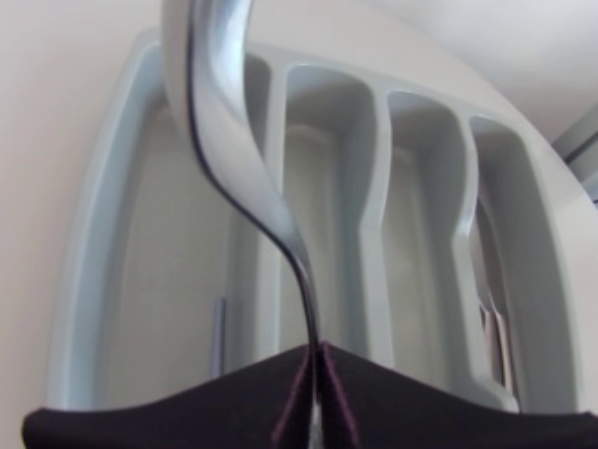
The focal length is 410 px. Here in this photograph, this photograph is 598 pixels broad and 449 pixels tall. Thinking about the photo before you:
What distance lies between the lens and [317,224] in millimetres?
253

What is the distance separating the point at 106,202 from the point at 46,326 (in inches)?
2.87

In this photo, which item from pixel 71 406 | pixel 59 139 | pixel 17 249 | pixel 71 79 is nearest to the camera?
pixel 71 406

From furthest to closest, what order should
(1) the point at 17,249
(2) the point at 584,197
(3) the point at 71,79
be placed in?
(2) the point at 584,197 → (3) the point at 71,79 → (1) the point at 17,249

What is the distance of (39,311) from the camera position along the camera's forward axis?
0.182 metres

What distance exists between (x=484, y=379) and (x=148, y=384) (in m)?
0.179

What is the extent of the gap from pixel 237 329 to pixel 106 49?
9.38 inches

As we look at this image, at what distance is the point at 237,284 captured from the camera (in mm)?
209

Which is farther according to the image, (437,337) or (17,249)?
(437,337)

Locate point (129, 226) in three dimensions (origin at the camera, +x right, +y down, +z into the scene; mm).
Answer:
(-95, 0, 218)

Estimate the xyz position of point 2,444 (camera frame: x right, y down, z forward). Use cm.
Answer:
(-14.9, 10.5, 14.3)

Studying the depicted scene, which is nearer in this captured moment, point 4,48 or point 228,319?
point 228,319

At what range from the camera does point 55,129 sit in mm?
234

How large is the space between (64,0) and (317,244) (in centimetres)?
32.1

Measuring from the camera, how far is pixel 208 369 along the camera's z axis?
19.5 cm

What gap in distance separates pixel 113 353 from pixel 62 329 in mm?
51

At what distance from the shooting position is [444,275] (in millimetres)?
248

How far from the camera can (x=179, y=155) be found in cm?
24.9

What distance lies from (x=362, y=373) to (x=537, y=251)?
9.21 inches

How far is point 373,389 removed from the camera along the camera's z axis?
0.211 ft

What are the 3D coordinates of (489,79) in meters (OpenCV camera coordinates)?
(0.307, -0.241, 0.594)

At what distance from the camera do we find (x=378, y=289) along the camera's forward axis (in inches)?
8.63
